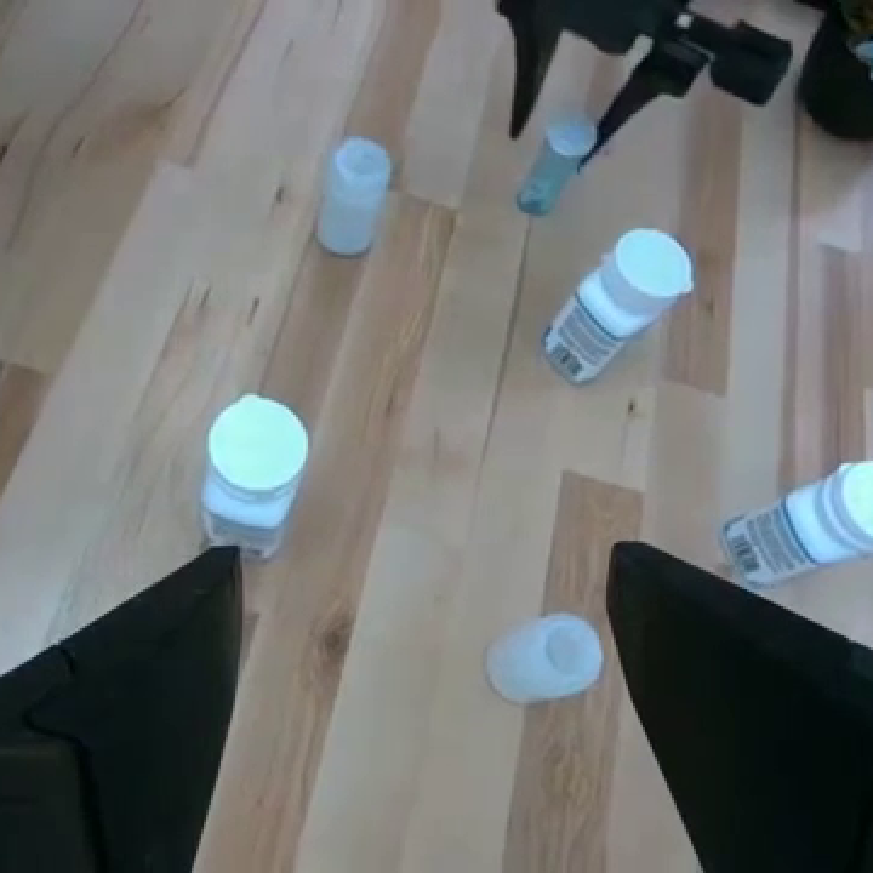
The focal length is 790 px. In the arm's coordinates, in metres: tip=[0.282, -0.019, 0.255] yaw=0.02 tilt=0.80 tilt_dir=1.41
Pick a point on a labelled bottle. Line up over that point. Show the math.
Labelled bottle: pixel (360, 161)
Where the gripper would land: (272, 736)
Error right in the image ≈ 0.026 m
Error up in the image ≈ 0.269 m
Image right, in the arm's axes = (cos(yaw), sin(yaw)) = (cos(0.02), sin(0.02)) = (1.000, 0.020)
Image up, in the arm's axes = (-sin(yaw), cos(yaw)) = (-0.020, 1.000)
Move = error right × image right + error up × image up = 0.026 × (1.000, 0.020) + 0.269 × (-0.020, 1.000) = (0.021, 0.270) m
Goal = tip + move = (0.282, -0.019) + (0.021, 0.270) = (0.303, 0.251) m
Length of the move = √(0.021² + 0.270²) = 0.271 m
Already lined up (within 0.02 m)? 0.271 ≥ 0.02, so no
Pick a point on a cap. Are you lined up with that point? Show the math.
Cap: pixel (258, 437)
Where the gripper would land: (272, 736)
Error right in the image ≈ -0.017 m
Error up in the image ≈ 0.101 m
Image right, in the arm's axes = (cos(yaw), sin(yaw)) = (cos(0.02), sin(0.02)) = (1.000, 0.020)
Image up, in the arm's axes = (-sin(yaw), cos(yaw)) = (-0.020, 1.000)
Move = error right × image right + error up × image up = -0.017 × (1.000, 0.020) + 0.101 × (-0.020, 1.000) = (-0.019, 0.101) m
Goal = tip + move = (0.282, -0.019) + (-0.019, 0.101) = (0.263, 0.082) m
Length of the move = √((-0.019)² + 0.101²) = 0.103 m
Lined up (within 0.02 m)? 0.103 ≥ 0.02, so no
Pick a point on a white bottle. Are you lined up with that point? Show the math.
White bottle: pixel (641, 280)
Where the gripper would land: (272, 736)
Error right in the image ≈ 0.156 m
Error up in the image ≈ 0.196 m
Image right, in the arm's axes = (cos(yaw), sin(yaw)) = (cos(0.02), sin(0.02)) = (1.000, 0.020)
Image up, in the arm's axes = (-sin(yaw), cos(yaw)) = (-0.020, 1.000)
Move = error right × image right + error up × image up = 0.156 × (1.000, 0.020) + 0.196 × (-0.020, 1.000) = (0.152, 0.199) m
Goal = tip + move = (0.282, -0.019) + (0.152, 0.199) = (0.434, 0.180) m
Length of the move = √(0.152² + 0.199²) = 0.250 m
Lined up (within 0.02 m)? 0.250 ≥ 0.02, so no
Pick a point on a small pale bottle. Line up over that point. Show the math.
Small pale bottle: pixel (571, 132)
Where the gripper would land: (272, 736)
Error right in the image ≈ 0.145 m
Error up in the image ≈ 0.312 m
Image right, in the arm's axes = (cos(yaw), sin(yaw)) = (cos(0.02), sin(0.02)) = (1.000, 0.020)
Image up, in the arm's axes = (-sin(yaw), cos(yaw)) = (-0.020, 1.000)
Move = error right × image right + error up × image up = 0.145 × (1.000, 0.020) + 0.312 × (-0.020, 1.000) = (0.139, 0.315) m
Goal = tip + move = (0.282, -0.019) + (0.139, 0.315) = (0.421, 0.296) m
Length of the move = √(0.139² + 0.315²) = 0.344 m
Already lined up (within 0.02 m)? 0.344 ≥ 0.02, so no
